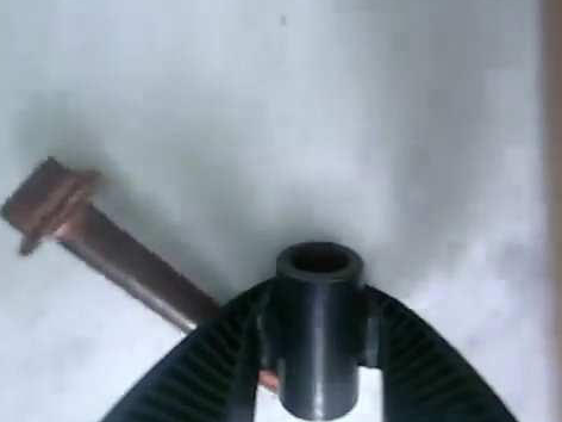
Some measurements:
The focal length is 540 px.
The black cylindrical sleeve seen at (319, 351) and the copper-coloured bolt seen at (106, 249): distance? No need to be exact.
Answer: 5 centimetres.
If you measured the black cylindrical sleeve seen at (319, 351) with a tape, what would you get along its longest side? No need to be exact.
Answer: 4 centimetres.
Before I do anything, I need to know how wide the black cylindrical sleeve seen at (319, 351) is. No need to be exact.
Answer: 2 centimetres.
